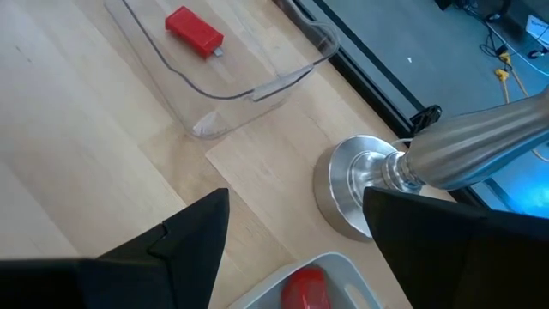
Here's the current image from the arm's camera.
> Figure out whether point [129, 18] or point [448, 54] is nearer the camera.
Point [129, 18]
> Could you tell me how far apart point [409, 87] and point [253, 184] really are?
180.2 cm
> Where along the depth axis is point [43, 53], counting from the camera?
28.5 cm
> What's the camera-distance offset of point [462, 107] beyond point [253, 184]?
159.9 cm
